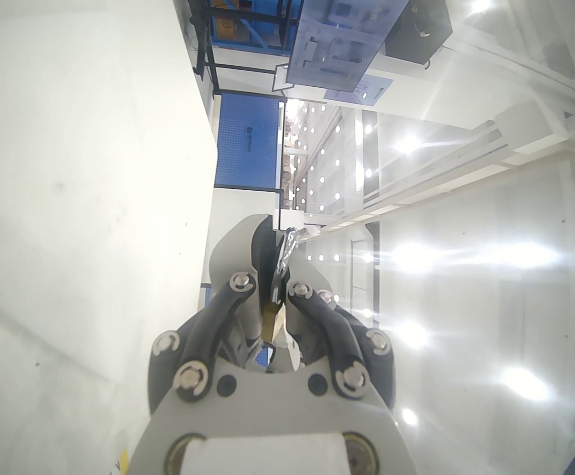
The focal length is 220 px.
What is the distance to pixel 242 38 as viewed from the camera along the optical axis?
239.9 cm

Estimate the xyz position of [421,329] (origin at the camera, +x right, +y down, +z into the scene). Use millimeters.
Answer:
(2720, 1771, 4000)

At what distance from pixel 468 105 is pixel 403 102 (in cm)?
95.0

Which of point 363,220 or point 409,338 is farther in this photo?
point 363,220

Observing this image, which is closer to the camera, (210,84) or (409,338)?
(210,84)

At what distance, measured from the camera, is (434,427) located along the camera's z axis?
11.535ft

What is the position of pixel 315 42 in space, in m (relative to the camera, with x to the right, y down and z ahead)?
(0.324, -1.757, 1.861)

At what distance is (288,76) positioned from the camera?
7.539ft

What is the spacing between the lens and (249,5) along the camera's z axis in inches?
79.06

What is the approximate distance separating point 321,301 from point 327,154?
22.091 feet

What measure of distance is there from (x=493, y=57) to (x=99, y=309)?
4624mm

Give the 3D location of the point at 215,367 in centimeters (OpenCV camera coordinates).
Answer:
(-1.9, 3.9, 6.3)

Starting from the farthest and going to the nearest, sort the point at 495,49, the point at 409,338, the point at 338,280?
1. the point at 338,280
2. the point at 409,338
3. the point at 495,49

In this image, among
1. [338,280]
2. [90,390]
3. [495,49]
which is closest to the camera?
[90,390]

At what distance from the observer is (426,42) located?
2281mm

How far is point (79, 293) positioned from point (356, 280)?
5795 millimetres

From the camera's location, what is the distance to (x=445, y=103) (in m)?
3.023

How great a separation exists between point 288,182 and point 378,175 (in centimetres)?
251.5

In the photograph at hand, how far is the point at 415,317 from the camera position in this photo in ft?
13.502

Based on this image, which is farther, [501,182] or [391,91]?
[501,182]

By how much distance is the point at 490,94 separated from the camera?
276.7 centimetres

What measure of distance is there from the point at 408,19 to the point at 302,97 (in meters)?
1.500

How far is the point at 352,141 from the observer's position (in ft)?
17.521
